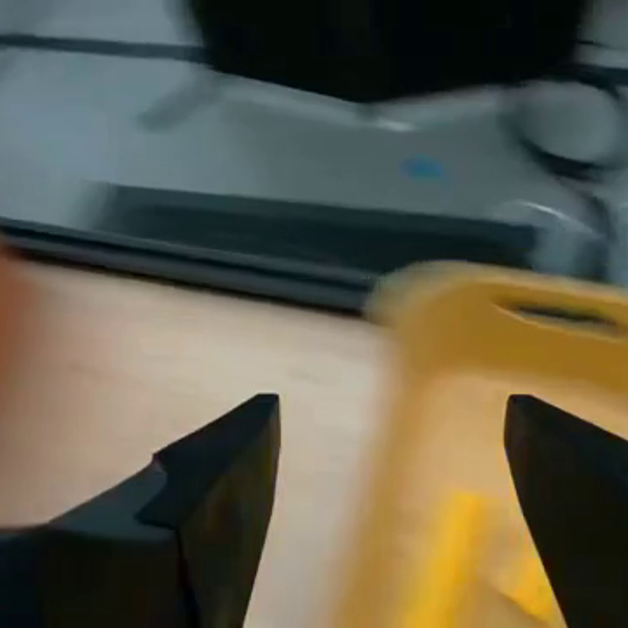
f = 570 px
- Work out how far left or right the orange bin at (503, 332) is from the claw. I need it in centimetres. Answer in a sentence.
- I'd say 5.9 cm right.
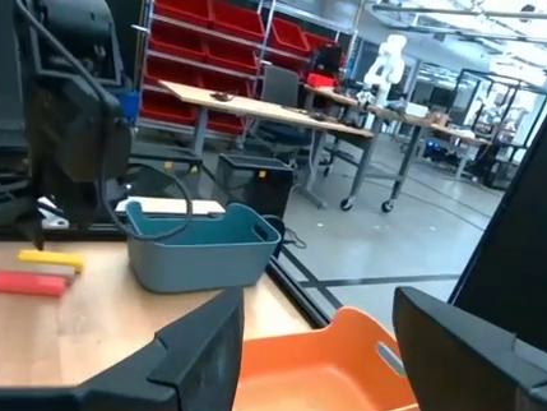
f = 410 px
- Work out how far left or right the orange bin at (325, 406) is from the claw. I need it in centimetres. Answer in a sentence.
- I'd say 3.7 cm right.
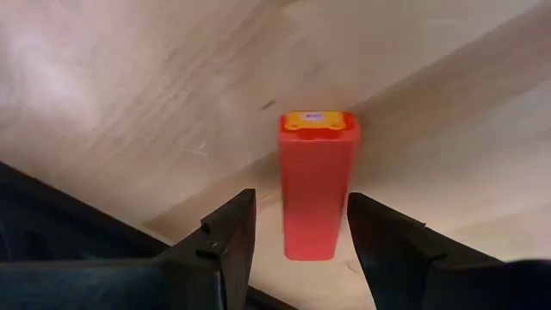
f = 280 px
- Work out how far left or right the red block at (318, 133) is from the claw. I need it in centimetres. Answer in a sentence.
- I'd say 0.2 cm right.
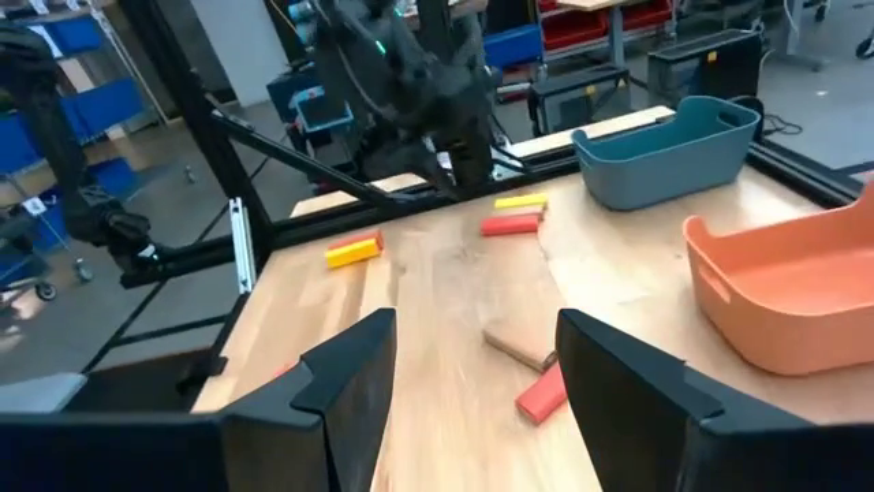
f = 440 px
- Work out how far left or right the orange bin at (784, 274) is from the claw. I need it in centimetres. Answer in a sentence.
- I'd say 31.1 cm right.
